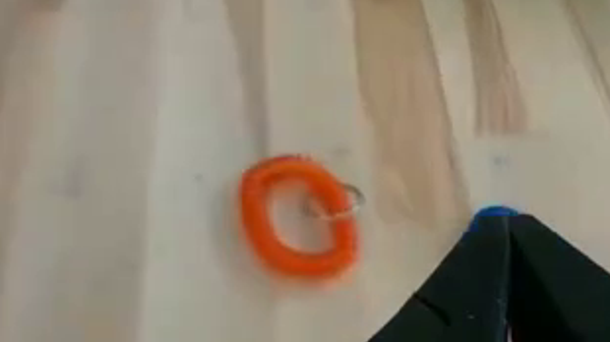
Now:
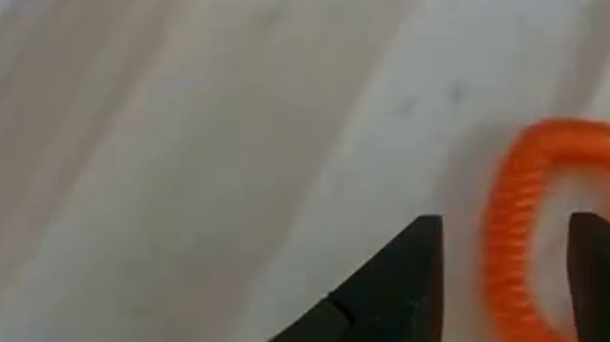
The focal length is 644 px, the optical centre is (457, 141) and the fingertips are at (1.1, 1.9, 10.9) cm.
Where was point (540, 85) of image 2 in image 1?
[240, 156]
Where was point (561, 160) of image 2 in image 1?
[268, 181]
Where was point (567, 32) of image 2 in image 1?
[242, 126]
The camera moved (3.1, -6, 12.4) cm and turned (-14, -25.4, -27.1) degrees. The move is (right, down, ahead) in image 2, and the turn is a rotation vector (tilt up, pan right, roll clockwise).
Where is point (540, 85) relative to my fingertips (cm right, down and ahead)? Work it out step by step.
Same point in image 1: (240, 156)
Lens distortion: small
Without the rotation = (240, 156) rotated by (14, 25.4, 27.1) degrees = (577, -32)
Disparity in y = -32 − 85 = -117 px
Pixels from centre = -32 − 141 = -173 px
Depth = (focal length × move down − pixels from centre × move ahead) ÷ disparity = (644 × (-6) − (-173) × 12.4) ÷ (-117) = (-3864 − (-2145.2)) ÷ (-117) = -1718.8 ÷ (-117) = 14.7 cm
Right of the camera = (x − centre x) × depth ÷ focal length = (540 − 457) × 14.7 ÷ 644 = 1.9 cm
Down from the camera = (y − centre y) × depth ÷ focal length = (85 − 141) × 14.7 ÷ 644 = -1.3 cm
Offset = (right, down, depth) − fingertips = (1.9, -1.3, 14.7) − (1.1, 1.9, 10.9) = (0.8, -3.2, 3.8) cm
If I closed now, would that point be between the fingertips? no
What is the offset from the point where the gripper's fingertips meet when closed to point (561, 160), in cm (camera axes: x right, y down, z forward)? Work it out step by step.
Same point in image 1: (268, 181)
Lens distortion: small
Without the rotation = (268, 181) rotated by (14, 25.4, 27.1) degrees = (590, 3)
Disparity in y = 3 − 160 = -157 px
Pixels from centre = 3 − 141 = -138 px
Depth = (focal length × move down − pixels from centre × move ahead) ÷ disparity = (644 × (-6) − (-138) × 12.4) ÷ (-157) = (-3864 − (-1711.2)) ÷ (-157) = -2152.8 ÷ (-157) = 13.7 cm
Right of the camera = (x − centre x) × depth ÷ focal length = (561 − 457) × 13.7 ÷ 644 = 2.2 cm
Down from the camera = (y − centre y) × depth ÷ focal length = (160 − 141) × 13.7 ÷ 644 = 0.4 cm
Offset = (right, down, depth) − fingertips = (2.2, 0.4, 13.7) − (1.1, 1.9, 10.9) = (1.1, -1.5, 2.8) cm
If I closed now, would that point be between the fingertips? no
